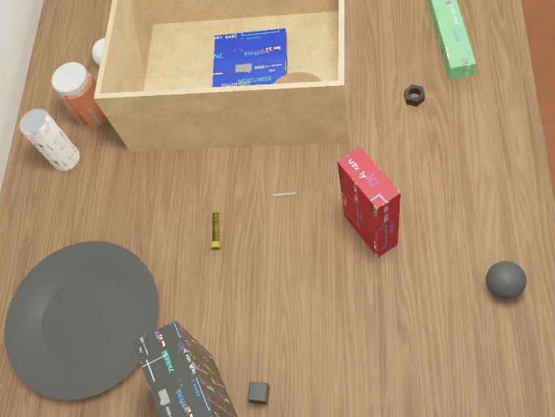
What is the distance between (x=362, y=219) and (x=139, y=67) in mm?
539

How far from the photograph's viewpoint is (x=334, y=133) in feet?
3.66

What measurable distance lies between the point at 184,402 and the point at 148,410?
9.16 inches

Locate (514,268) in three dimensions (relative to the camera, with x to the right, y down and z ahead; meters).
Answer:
(0.340, 0.086, 0.953)

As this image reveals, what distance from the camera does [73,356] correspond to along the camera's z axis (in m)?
1.04

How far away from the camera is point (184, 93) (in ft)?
3.37

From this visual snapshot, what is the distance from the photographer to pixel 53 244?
1.14m

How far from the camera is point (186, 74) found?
1.25 metres

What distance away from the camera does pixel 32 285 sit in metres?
1.10

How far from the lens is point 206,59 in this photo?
1.26 m

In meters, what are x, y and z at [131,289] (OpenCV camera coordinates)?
(-0.240, 0.132, 1.075)

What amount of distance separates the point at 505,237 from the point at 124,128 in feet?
2.14

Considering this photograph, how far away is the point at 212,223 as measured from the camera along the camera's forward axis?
1101 mm

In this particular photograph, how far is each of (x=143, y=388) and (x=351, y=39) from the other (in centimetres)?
72.3

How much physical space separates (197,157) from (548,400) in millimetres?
679

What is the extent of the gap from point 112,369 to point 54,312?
0.501 ft

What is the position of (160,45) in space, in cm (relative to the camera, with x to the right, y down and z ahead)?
(-23.1, -32.1, 129.2)

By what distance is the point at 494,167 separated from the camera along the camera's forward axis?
1.08 m
